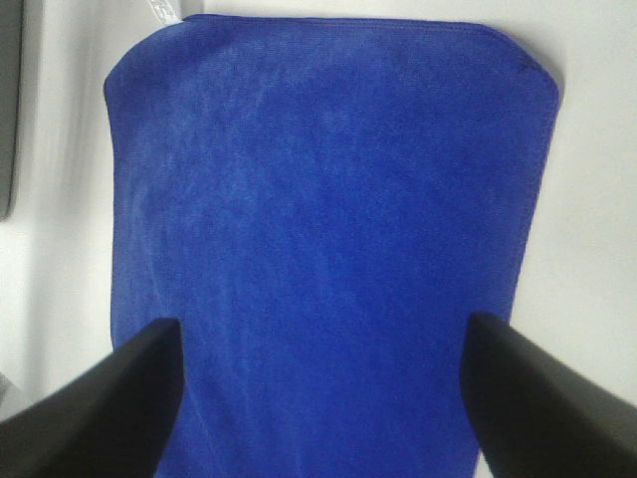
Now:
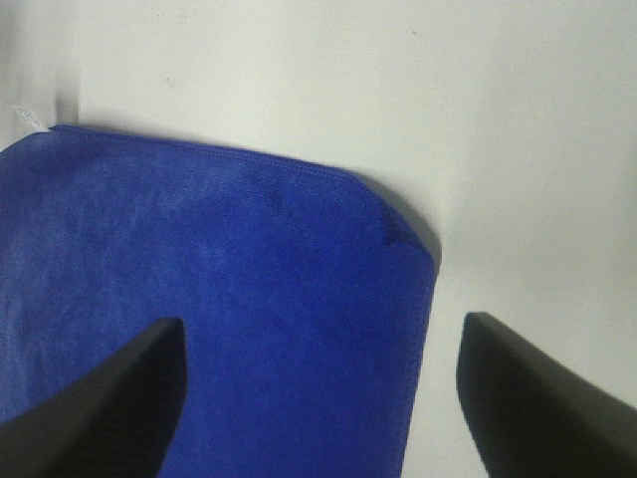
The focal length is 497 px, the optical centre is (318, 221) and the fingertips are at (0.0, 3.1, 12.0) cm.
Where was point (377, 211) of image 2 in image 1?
[504, 54]
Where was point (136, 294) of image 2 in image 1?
[261, 164]
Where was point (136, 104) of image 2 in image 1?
out of view
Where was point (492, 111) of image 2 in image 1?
out of view
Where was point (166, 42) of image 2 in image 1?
out of view
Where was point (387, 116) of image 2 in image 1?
out of view
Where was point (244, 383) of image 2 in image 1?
[365, 228]
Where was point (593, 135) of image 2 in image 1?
out of view
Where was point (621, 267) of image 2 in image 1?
out of view
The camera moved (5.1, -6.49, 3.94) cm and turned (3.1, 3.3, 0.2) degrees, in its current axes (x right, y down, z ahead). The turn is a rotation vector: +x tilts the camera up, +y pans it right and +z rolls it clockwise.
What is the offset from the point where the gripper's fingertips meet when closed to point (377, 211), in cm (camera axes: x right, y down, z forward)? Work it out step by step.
In image 1: (504, 54)
Lens distortion: small
Corrected for the turn = (504, 54) rotated by (-3.1, -3.3, -0.2) degrees = (469, 86)
Parallax in y = 86 - 211 = -125 px
Pixels from centre = 86 - 221 = -135 px
Depth = (focal length · move down - pixels from centre · move ahead) / parallax = (497 · (-6.49) - (-135) · 3.94) / (-125) = (-3225.53 - (-531.9)) / (-125) = -2693.63 / (-125) = 21.5 cm
Right of the camera = (x - centre x) · depth / focal length = (377 - 318) · 21.5 / 497 = 2.6 cm
Down from the camera = (y - centre y) · depth / focal length = (211 - 221) · 21.5 / 497 = -0.4 cm
From the fingertips = (right, down, depth) - fingertips = (2.6, -0.4, 21.5) - (0.0, 3.1, 12.0) = (2.6, -3.5, 9.5) cm
If I closed now, would that point be between the fingertips? no
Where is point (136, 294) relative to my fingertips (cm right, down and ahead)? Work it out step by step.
In image 1: (261, 164)
Lens distortion: small
Corrected for the turn = (261, 164) rotated by (-3.1, -3.3, -0.2) degrees = (232, 191)
Parallax in y = 191 - 294 = -103 px
Pixels from centre = 191 - 221 = -30 px
Depth = (focal length · move down - pixels from centre · move ahead) / parallax = (497 · (-6.49) - (-30) · 3.94) / (-103) = (-3225.53 - (-118.2)) / (-103) = -3107.33 / (-103) = 30.2 cm
Right of the camera = (x - centre x) · depth / focal length = (136 - 318) · 30.2 / 497 = -11.1 cm
Down from the camera = (y - centre y) · depth / focal length = (294 - 221) · 30.2 / 497 = 4.4 cm
From the fingertips = (right, down, depth) - fingertips = (-11.1, 4.4, 30.2) - (0.0, 3.1, 12.0) = (-11.1, 1.3, 18.2) cm
If I closed now, would that point be between the fingertips? no
